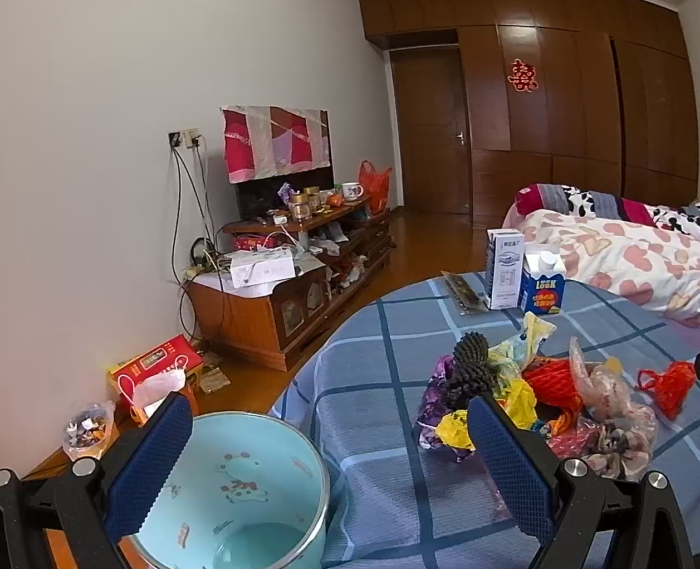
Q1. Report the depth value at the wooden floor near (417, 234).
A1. About 3.32 m.

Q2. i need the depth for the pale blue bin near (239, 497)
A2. About 0.41 m.

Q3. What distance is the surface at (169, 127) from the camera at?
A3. About 1.26 m.

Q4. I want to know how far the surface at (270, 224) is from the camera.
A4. About 1.55 m.

